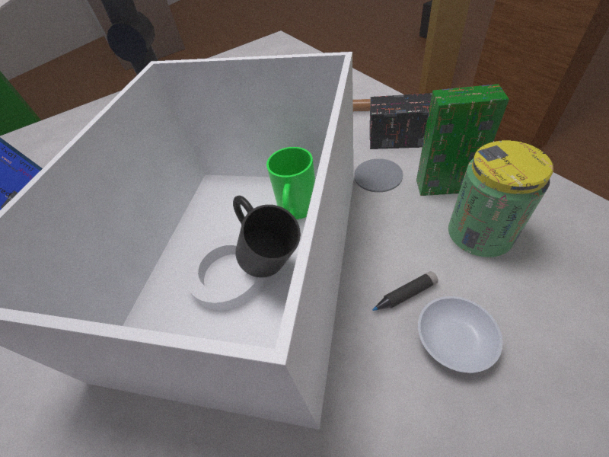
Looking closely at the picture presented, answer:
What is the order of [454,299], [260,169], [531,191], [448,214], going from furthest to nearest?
[260,169] > [448,214] > [454,299] > [531,191]

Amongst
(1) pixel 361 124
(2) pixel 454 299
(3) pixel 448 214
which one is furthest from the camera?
(1) pixel 361 124

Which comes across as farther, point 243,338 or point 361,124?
point 361,124

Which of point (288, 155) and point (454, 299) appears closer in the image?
point (454, 299)

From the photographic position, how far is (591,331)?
15.10 inches

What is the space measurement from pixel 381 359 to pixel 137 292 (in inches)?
14.02

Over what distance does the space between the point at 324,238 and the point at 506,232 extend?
0.856 feet

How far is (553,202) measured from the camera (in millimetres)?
509

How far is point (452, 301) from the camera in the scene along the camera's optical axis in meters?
0.408

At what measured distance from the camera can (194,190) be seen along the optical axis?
61.9 cm

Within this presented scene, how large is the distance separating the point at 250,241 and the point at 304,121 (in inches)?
8.17

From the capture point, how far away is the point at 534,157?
1.252ft

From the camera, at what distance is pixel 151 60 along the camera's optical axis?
0.749 meters

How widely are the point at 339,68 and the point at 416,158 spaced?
0.815 ft

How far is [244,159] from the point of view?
602 millimetres

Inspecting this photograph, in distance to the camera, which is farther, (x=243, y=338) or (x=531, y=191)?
(x=243, y=338)

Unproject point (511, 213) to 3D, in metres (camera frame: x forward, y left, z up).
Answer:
(0.387, -0.243, 0.017)

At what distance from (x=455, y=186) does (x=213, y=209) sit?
41.1 centimetres

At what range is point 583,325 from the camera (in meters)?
0.389

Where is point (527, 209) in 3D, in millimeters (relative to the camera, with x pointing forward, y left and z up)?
(384, -260, 22)

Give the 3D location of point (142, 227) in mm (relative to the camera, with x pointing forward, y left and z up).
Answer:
(488, 240, 2)

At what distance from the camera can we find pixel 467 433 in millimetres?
337

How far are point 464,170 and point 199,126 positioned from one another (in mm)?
438
